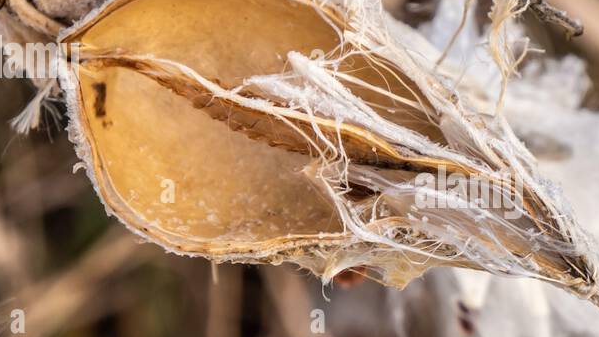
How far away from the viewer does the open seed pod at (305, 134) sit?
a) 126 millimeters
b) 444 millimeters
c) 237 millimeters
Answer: c
